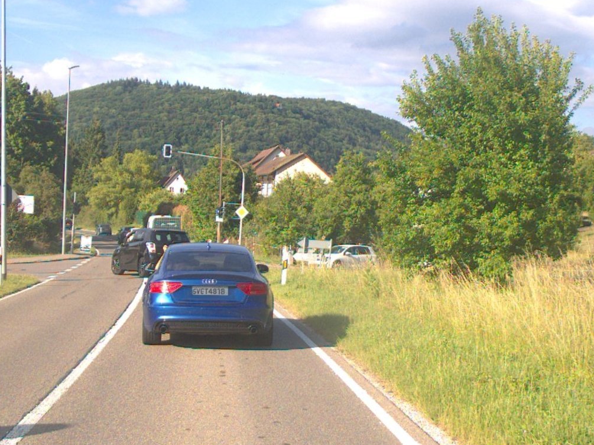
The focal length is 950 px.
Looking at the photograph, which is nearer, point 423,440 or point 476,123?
point 423,440

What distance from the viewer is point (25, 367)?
34.9 ft

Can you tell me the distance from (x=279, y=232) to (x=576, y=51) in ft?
111

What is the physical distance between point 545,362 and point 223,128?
6805cm

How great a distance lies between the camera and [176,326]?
40.1 feet

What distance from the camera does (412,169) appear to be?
2335 cm

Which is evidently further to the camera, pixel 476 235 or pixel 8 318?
pixel 476 235

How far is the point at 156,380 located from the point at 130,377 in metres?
0.33

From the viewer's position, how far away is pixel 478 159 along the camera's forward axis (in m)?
22.5

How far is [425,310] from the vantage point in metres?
16.6

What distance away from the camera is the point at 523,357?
10.7 m

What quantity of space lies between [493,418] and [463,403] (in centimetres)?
71

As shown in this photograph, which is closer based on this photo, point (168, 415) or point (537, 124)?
point (168, 415)

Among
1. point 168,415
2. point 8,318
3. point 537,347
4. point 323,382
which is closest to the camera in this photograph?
point 168,415

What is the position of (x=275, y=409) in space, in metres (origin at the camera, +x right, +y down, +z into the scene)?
(-0.19, 1.56, 8.36)

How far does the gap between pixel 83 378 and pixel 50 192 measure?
6341 centimetres

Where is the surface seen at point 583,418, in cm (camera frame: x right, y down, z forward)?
(219, 143, 740)

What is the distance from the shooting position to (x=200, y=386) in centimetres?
961

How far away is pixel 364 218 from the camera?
182 feet

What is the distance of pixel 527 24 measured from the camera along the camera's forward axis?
24.6m

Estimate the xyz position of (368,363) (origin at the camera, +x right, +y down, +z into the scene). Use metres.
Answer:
(0.86, 1.63, 11.61)

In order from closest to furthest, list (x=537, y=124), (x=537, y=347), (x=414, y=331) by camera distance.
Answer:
(x=537, y=347), (x=414, y=331), (x=537, y=124)

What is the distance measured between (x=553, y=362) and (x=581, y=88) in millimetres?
14118
